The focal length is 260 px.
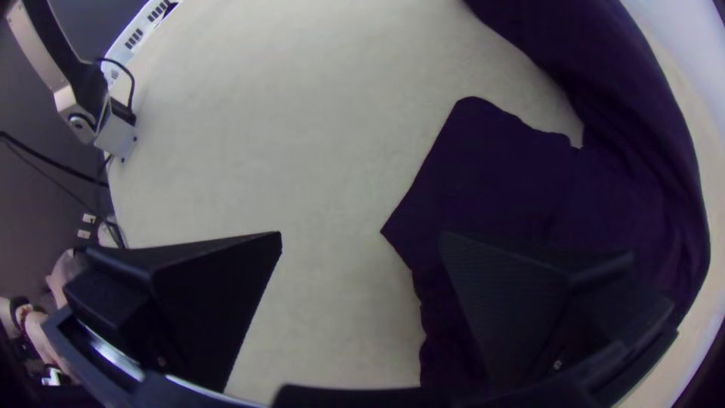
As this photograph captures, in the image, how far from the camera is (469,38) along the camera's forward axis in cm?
20.7

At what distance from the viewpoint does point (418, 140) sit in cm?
18.7

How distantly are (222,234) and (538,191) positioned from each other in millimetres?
252

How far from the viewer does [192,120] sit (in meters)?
0.242

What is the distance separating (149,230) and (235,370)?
178 millimetres

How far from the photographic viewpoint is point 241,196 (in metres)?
0.201

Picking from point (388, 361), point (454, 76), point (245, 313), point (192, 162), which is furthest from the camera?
point (192, 162)

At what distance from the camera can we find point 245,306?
74 mm

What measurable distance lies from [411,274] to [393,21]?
23.0cm

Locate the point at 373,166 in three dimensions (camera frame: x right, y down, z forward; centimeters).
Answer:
(0.7, -0.5, 18.7)

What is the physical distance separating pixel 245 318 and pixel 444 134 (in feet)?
0.555

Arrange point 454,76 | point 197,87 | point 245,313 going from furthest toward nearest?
point 197,87 > point 454,76 > point 245,313

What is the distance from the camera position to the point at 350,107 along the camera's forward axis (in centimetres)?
20.6

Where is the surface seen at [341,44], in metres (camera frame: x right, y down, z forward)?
(-0.021, -0.124, 0.230)

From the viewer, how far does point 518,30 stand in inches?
7.31

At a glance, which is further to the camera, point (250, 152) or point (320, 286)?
point (250, 152)

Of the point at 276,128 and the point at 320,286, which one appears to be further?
the point at 276,128

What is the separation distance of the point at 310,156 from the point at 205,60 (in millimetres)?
227

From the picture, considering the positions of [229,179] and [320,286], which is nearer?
[320,286]

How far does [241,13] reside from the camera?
292 millimetres

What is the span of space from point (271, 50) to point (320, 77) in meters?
0.082

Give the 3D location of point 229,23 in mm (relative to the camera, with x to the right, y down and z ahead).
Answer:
(-190, -213, 290)

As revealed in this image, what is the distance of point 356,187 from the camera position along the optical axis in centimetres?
18.5
